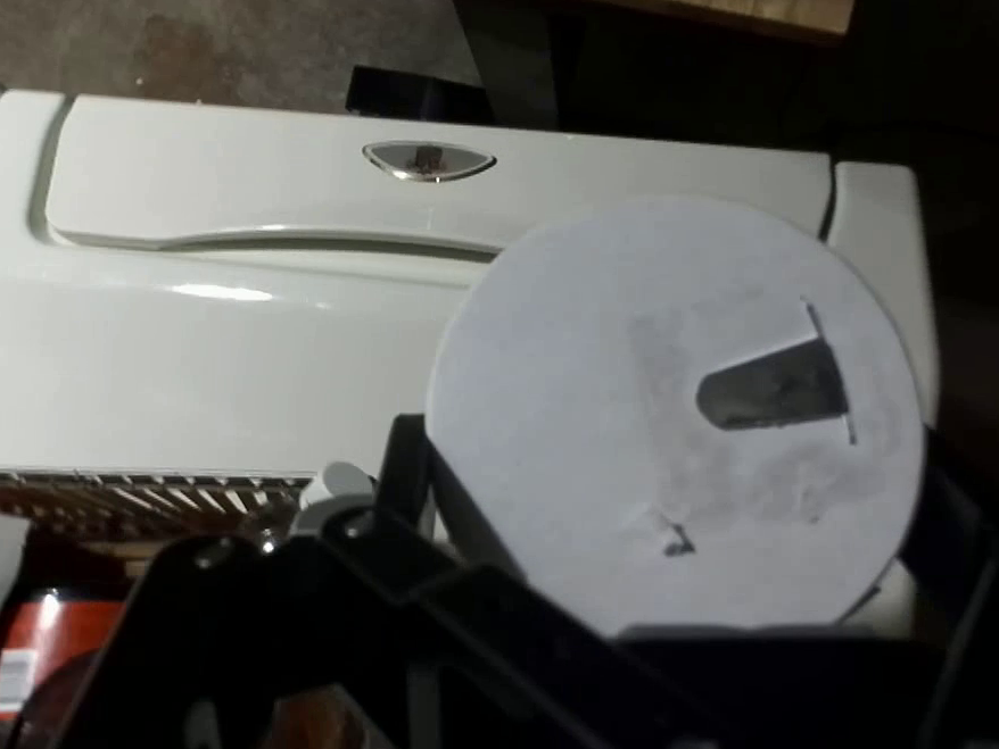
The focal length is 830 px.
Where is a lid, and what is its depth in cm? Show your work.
Pixel: (583, 383)
Endpoints: (426, 423), (918, 403)
Size in pixels = sqrt((918 - 426)^2 + (423 - 403)^2) = 492 px
Actual size ≈ 8.4 cm
Distance from the camera = focal length * actual size / size in pixels = 830 * 8.4 / 492 = 14.2 cm
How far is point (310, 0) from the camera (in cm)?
155.4
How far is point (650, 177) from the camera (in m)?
0.579
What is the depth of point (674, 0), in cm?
69.2
